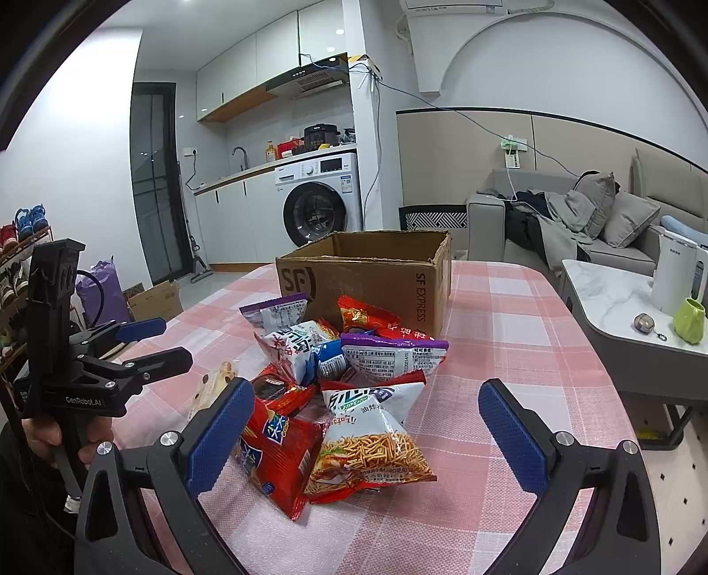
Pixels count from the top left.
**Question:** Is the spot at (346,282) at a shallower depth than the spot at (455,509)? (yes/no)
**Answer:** No

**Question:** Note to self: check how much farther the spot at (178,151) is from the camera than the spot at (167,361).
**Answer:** About 6.1 feet further away.

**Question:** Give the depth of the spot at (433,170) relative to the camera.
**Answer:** Its depth is about 6.8 feet.

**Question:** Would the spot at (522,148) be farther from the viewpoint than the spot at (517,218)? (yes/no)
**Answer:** Yes

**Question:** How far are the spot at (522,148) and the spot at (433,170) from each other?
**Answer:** It comes to 2.7 feet.

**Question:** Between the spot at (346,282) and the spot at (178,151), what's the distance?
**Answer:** Roughly 10.3 feet.

